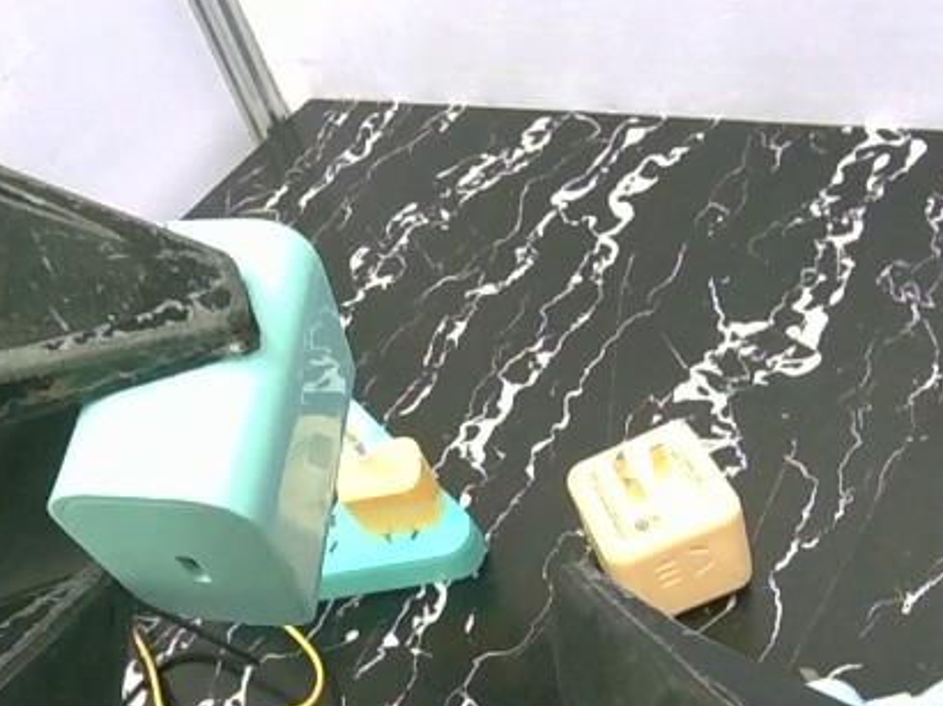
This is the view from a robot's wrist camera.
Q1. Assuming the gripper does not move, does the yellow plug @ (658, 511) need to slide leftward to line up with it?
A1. yes

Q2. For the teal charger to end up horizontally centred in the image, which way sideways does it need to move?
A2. right

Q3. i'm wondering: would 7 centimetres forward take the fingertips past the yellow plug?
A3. no

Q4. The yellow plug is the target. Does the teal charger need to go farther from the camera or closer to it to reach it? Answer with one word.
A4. farther

